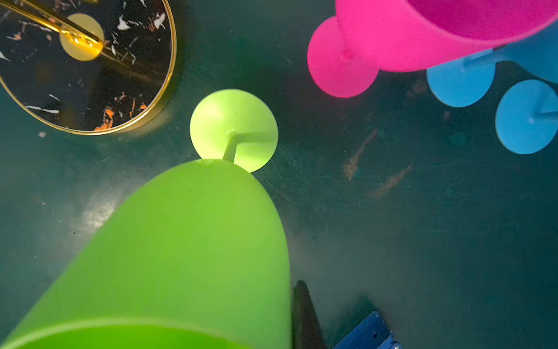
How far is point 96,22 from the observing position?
0.667ft

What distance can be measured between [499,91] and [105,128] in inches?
15.58

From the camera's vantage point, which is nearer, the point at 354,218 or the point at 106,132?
the point at 106,132

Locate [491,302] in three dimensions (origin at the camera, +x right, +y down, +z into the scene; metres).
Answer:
(0.247, 0.139, 0.282)

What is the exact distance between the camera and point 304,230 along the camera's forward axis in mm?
260

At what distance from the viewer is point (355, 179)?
254 mm

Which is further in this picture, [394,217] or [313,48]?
[394,217]

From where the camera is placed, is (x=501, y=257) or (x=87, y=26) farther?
(x=501, y=257)

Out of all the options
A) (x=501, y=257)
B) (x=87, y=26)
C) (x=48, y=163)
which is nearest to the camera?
(x=87, y=26)

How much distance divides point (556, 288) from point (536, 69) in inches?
10.76

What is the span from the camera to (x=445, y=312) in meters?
0.282

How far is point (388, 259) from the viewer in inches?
10.59

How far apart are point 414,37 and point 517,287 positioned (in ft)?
1.128

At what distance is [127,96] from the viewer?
21.4 centimetres

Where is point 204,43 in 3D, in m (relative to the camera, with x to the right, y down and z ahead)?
(-0.071, -0.119, 0.227)

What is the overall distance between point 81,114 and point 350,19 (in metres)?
0.234

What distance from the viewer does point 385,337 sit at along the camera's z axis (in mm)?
252

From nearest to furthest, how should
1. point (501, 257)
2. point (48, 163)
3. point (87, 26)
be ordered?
point (87, 26) → point (48, 163) → point (501, 257)

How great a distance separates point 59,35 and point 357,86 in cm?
27.2

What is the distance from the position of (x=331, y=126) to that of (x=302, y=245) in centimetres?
12.2

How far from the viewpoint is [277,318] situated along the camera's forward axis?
0.065m

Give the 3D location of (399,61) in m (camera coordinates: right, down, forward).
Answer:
(0.060, -0.052, 0.114)

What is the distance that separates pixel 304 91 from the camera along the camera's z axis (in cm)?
23.8
